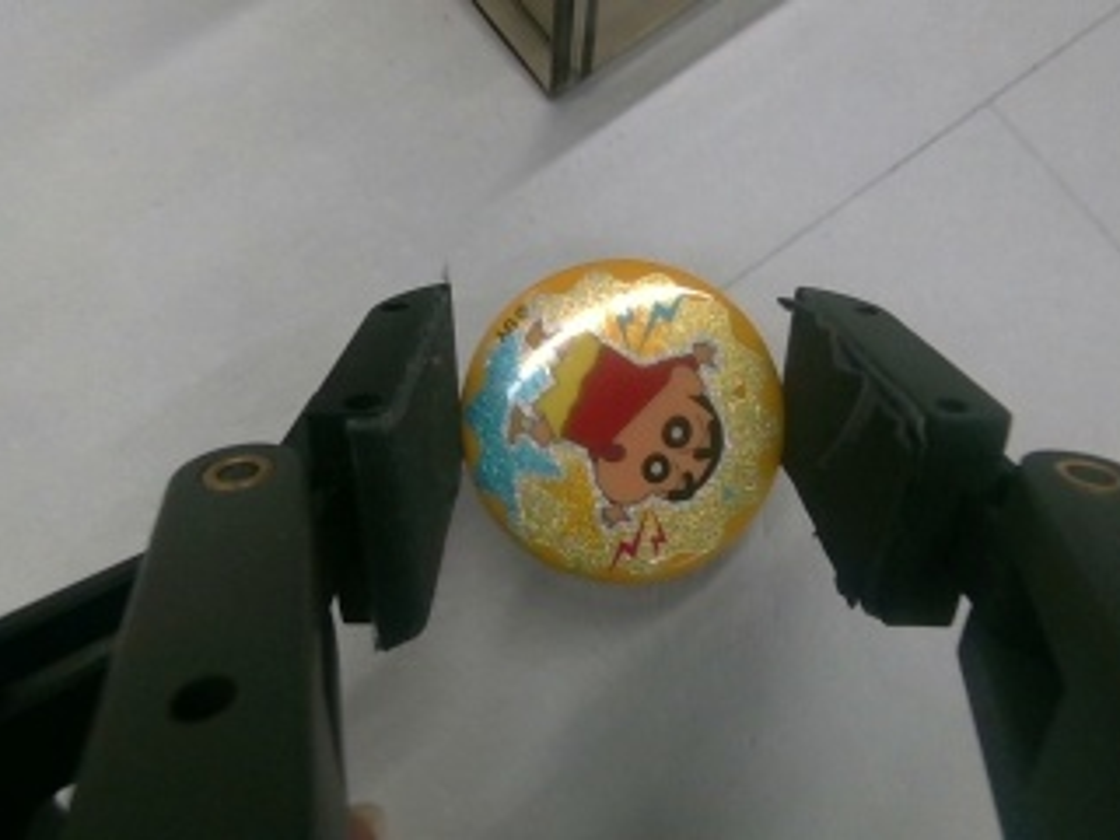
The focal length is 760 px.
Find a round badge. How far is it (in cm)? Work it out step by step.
Location: (624, 386)
Endpoints: (463, 420), (782, 420)
Span in pixels = 782 - 463 = 319 px
Real span: about 4.1 cm
Depth = focal length * real span / span in pixels = 760 * 4.1 / 319 = 9.8 cm
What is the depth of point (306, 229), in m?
0.125
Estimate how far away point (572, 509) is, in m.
0.094
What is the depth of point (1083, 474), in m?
0.075
